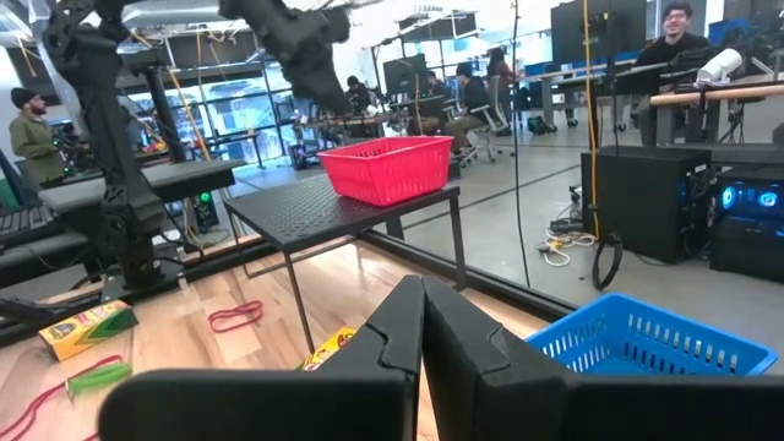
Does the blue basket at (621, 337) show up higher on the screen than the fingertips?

no

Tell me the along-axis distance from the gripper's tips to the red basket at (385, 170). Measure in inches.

11.9

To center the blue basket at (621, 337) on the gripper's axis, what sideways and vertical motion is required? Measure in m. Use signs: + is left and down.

[-0.189, 0.153]

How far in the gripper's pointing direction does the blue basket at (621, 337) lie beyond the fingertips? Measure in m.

0.186

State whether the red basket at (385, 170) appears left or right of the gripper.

left

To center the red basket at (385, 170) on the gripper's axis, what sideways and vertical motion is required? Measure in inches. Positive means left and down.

[0.6, 1.4]

